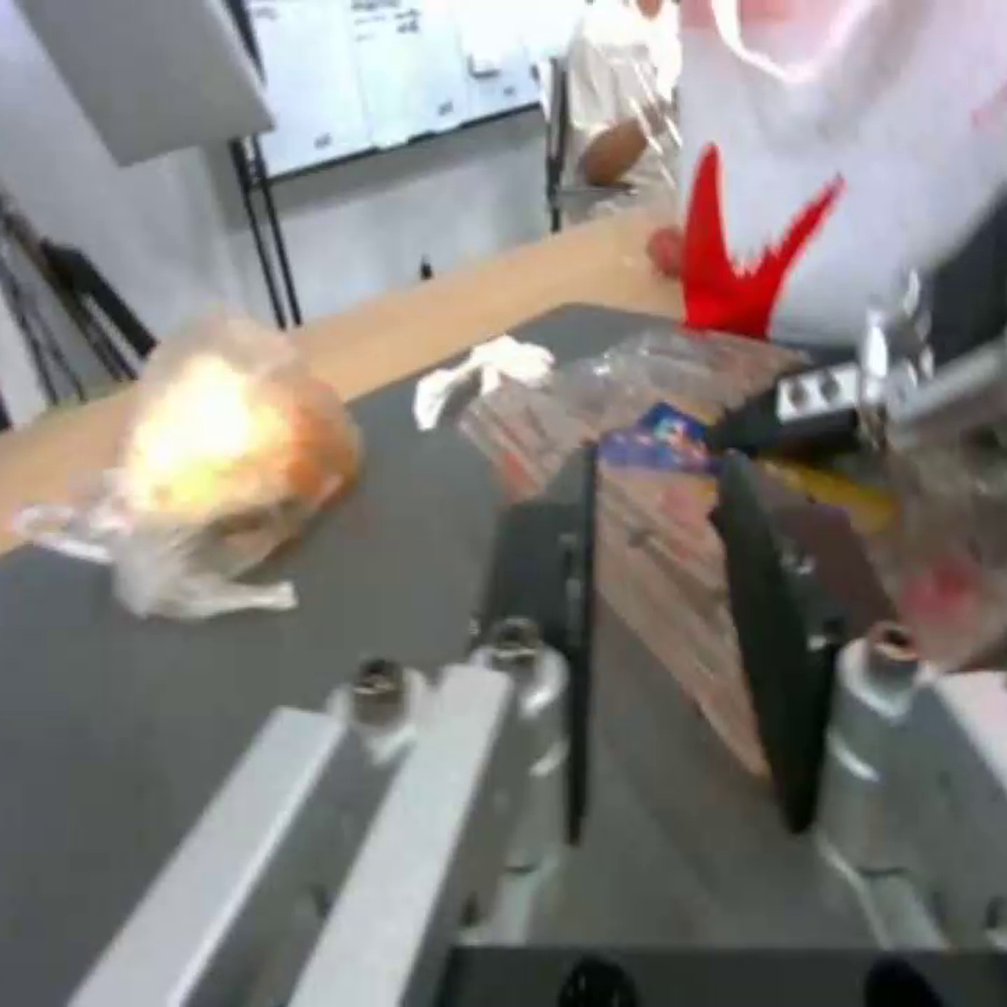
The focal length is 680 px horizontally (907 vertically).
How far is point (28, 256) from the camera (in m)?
1.857
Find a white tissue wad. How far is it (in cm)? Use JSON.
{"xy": [484, 371], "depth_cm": 38.3}
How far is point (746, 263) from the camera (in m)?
0.368
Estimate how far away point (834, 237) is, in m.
0.326
